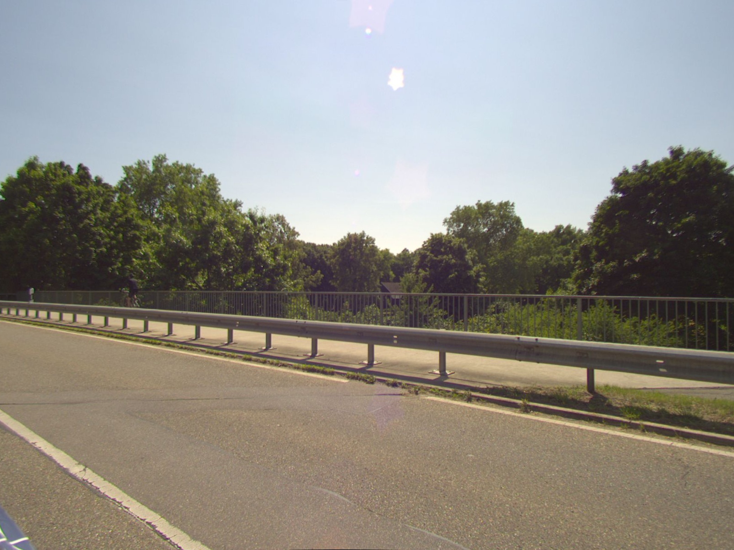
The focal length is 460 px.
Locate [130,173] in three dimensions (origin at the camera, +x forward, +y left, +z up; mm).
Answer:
(54207, 28770, 11968)

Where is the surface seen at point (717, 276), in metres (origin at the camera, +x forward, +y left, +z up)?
(28.52, -20.97, -0.08)

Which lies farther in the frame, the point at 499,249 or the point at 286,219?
the point at 499,249

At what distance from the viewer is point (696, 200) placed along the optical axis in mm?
30652

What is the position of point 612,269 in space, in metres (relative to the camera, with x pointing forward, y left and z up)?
(30.93, -16.07, 0.36)

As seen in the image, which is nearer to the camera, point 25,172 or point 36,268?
point 36,268

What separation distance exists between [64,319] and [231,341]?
37.1 feet

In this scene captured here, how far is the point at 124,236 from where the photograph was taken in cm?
3761

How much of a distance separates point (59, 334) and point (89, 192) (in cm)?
2861

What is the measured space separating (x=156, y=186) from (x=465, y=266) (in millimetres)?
35744

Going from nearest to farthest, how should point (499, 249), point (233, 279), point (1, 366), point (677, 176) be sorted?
point (1, 366) < point (233, 279) < point (677, 176) < point (499, 249)

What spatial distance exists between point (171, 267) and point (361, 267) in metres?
48.8

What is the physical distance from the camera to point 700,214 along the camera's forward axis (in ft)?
98.0

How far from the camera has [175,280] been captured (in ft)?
74.5

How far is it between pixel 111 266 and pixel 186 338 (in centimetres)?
3557

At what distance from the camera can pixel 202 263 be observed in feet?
75.8

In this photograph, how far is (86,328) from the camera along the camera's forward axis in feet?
42.6

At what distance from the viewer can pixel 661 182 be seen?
31.3 m

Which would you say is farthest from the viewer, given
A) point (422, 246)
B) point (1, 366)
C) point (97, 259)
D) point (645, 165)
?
point (422, 246)

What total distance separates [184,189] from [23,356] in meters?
46.1

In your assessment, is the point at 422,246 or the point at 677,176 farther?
the point at 422,246

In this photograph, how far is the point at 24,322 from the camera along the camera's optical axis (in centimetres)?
1623

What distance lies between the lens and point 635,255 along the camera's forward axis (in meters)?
30.5
